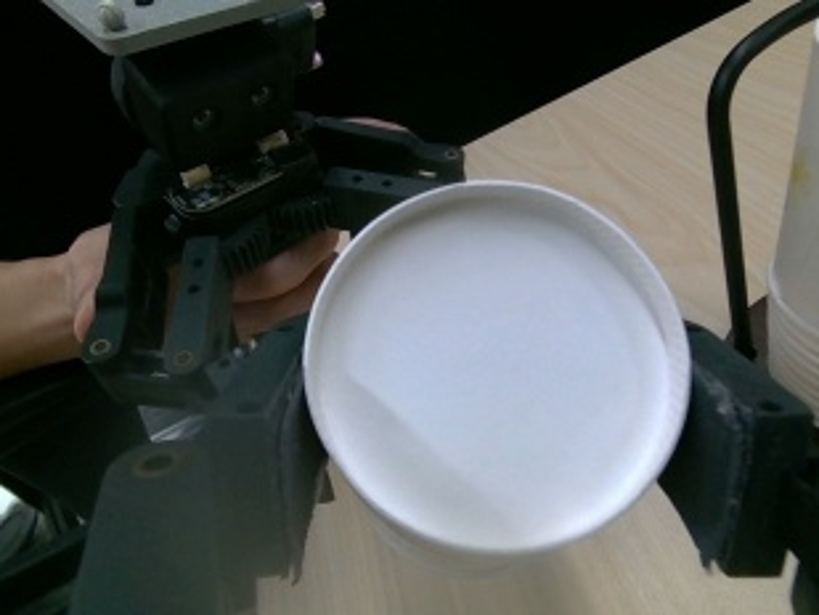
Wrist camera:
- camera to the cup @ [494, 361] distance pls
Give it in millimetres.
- Approx. 80 millimetres.
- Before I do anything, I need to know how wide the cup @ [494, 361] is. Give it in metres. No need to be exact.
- Approx. 0.05 metres.
